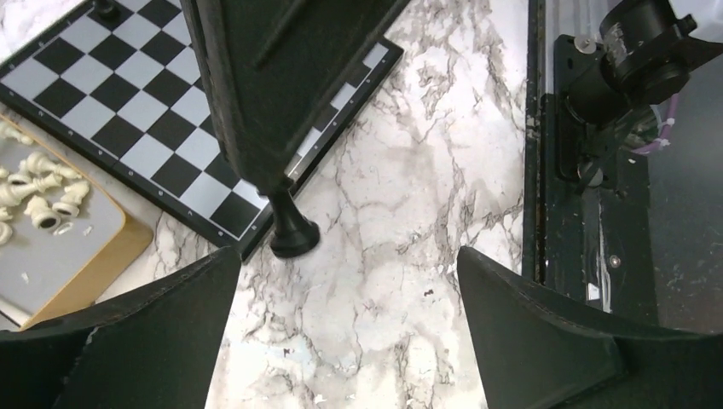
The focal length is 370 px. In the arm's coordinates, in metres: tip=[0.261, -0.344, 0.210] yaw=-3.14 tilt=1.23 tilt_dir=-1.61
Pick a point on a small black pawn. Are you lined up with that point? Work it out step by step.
Small black pawn: pixel (297, 234)
Spot straight below the gripper: (328, 304)
Error right in the picture ≈ -0.019 m
Error up in the picture ≈ 0.003 m
Picture right, in the arm's axes = (cos(yaw), sin(yaw)) = (cos(-3.14), sin(-3.14)) = (-1.000, -0.002)
Picture up, in the arm's axes = (-sin(yaw), cos(yaw)) = (0.002, -1.000)
Move = error right × picture right + error up × picture up = -0.019 × (-1.000, -0.002) + 0.003 × (0.002, -1.000) = (0.019, -0.003) m
Target = tip + move = (0.261, -0.344) + (0.019, -0.003) = (0.280, -0.347) m
Length of the move = √(0.019² + (-0.003)²) = 0.019 m
Lined up (within 0.02 m)? 0.019 < 0.02, so yes
